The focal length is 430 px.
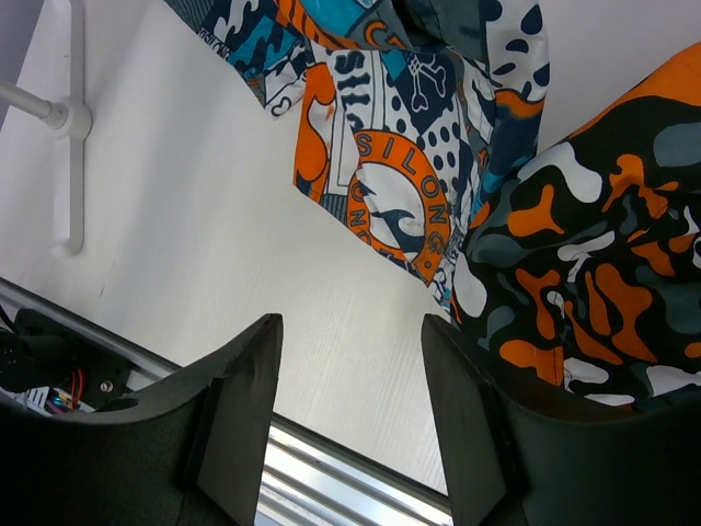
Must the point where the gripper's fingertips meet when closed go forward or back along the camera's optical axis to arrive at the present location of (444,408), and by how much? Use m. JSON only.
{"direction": "back", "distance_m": 0.031}

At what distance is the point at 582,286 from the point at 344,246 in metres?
0.238

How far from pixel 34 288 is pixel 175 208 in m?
0.246

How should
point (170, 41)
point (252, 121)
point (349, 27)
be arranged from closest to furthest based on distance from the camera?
point (349, 27) < point (252, 121) < point (170, 41)

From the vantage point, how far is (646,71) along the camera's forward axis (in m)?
0.378

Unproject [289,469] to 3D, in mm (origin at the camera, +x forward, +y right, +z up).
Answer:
(444, -68, -210)

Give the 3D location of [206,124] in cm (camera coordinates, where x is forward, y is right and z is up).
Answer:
(51.7, -18.0, 17.4)

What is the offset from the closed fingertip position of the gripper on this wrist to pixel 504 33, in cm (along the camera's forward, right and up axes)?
(1.8, 6.1, 11.2)

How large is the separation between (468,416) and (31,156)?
0.727 metres

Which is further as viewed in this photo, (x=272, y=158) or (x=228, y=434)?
(x=272, y=158)

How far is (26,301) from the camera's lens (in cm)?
57.7

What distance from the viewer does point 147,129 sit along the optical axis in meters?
0.545

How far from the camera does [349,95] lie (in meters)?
0.389

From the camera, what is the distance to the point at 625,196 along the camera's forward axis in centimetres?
22.0

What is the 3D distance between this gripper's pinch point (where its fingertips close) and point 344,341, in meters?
0.296

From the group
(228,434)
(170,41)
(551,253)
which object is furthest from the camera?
(170,41)

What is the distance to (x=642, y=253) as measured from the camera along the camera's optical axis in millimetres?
295

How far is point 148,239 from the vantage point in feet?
1.731

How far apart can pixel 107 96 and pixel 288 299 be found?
1.268 ft

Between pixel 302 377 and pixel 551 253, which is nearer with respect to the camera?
pixel 551 253

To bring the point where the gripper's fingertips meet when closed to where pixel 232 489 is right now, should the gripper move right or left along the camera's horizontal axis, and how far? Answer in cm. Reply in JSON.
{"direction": "left", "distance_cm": 2.5}

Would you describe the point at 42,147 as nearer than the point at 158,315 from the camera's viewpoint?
No

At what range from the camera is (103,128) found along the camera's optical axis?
56.7cm

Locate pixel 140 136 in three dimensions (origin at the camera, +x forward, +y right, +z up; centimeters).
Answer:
(54.7, -27.5, 16.9)

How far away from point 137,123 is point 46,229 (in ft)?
0.643

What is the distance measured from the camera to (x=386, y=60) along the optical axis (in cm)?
35.7

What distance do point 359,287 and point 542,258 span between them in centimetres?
21.8
